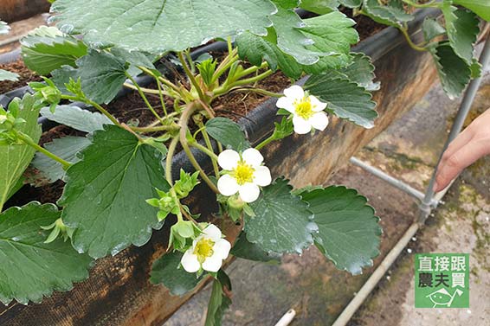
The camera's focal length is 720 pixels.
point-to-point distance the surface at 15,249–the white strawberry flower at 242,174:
0.132 m
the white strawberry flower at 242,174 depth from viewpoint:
0.390 m
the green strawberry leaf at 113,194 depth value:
0.394 m
